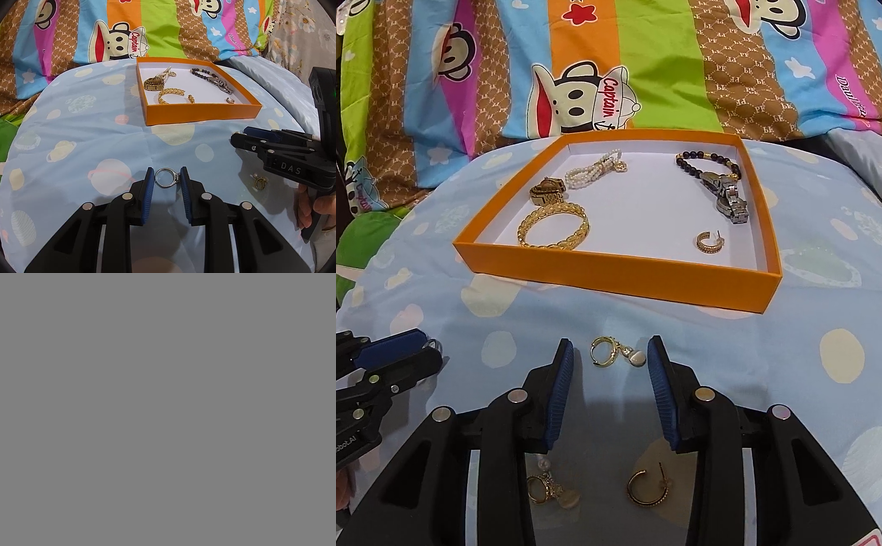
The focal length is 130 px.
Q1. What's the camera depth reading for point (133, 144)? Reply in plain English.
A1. Looking through the camera, point (133, 144) is about 15.0 centimetres away.

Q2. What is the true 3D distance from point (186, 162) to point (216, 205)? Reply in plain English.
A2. The Euclidean distance from point (186, 162) to point (216, 205) measures 7.6 centimetres.

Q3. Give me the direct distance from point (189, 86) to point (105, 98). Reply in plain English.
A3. The estimated distance from point (105, 98) to point (189, 86) is 16.3 centimetres.

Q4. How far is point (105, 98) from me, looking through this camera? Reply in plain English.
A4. Looking through the camera, point (105, 98) is about 20.0 centimetres away.

